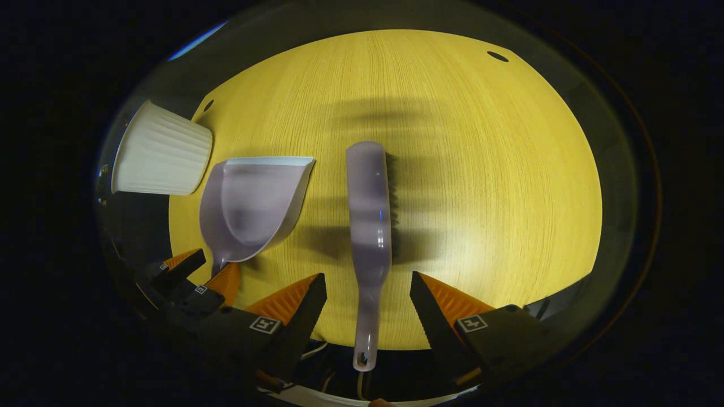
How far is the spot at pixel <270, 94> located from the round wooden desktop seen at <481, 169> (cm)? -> About 31.2 cm.
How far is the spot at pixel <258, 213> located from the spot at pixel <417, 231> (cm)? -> About 19.1 cm.
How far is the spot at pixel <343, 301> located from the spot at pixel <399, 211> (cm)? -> About 13.2 cm.
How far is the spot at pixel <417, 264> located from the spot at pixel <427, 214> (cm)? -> About 5.8 cm.
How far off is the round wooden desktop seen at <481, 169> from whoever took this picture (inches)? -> About 6.2 in.
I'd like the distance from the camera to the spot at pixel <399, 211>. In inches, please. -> About 6.9 in.
